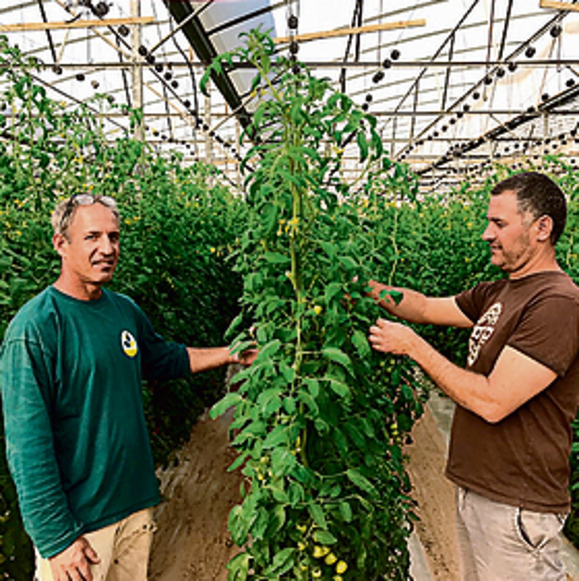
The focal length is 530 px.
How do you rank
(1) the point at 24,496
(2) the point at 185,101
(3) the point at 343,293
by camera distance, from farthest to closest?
(2) the point at 185,101 > (3) the point at 343,293 > (1) the point at 24,496

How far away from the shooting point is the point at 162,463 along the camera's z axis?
11.8 feet

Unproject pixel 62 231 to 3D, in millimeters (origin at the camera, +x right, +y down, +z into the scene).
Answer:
(-707, -184, 1646)

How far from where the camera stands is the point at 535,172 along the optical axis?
67.1 inches

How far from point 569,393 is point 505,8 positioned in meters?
10.7

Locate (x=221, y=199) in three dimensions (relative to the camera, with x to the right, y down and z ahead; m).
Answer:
(-0.76, -1.01, 5.87)

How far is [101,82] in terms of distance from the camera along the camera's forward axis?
41.7 feet

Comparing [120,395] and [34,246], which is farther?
[34,246]

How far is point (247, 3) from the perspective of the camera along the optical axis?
7.76 meters

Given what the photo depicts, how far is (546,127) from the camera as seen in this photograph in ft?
37.3

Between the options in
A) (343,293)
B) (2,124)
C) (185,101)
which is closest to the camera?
(343,293)

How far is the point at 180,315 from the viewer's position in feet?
12.6

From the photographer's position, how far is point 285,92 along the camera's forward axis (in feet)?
5.11

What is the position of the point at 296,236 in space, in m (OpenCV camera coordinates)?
(0.02, -0.17, 1.64)

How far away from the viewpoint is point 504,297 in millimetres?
1781

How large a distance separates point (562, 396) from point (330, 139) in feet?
3.64

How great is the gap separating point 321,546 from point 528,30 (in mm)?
11526

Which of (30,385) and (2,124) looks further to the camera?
(2,124)

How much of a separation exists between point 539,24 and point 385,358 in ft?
34.6

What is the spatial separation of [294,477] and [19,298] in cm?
129

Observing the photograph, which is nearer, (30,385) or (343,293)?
(30,385)

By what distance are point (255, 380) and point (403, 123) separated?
1961 centimetres

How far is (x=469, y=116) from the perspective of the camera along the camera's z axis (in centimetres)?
1628
